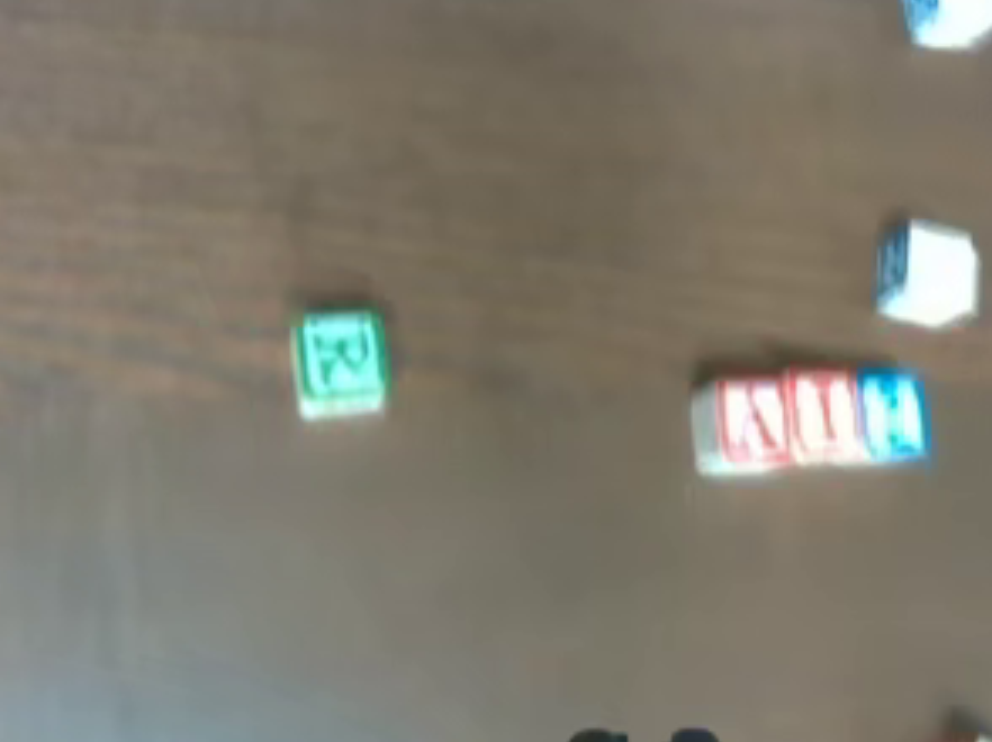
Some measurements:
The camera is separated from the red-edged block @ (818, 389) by 437 millimetres.
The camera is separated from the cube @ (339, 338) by 388 millimetres.
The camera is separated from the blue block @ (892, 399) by 446 millimetres.
